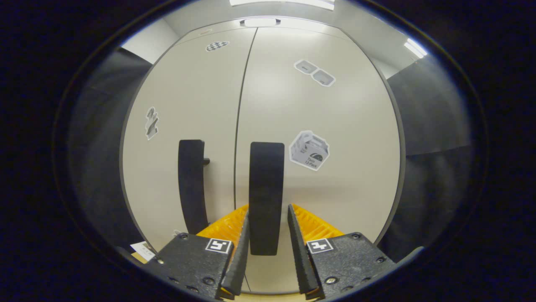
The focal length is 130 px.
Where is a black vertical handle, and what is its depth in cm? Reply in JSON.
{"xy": [266, 152], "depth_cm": 11.1}
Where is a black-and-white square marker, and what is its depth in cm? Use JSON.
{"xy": [319, 246], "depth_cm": 5.9}
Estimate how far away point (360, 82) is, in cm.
15.2
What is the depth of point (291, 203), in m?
0.145
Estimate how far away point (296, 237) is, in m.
0.082
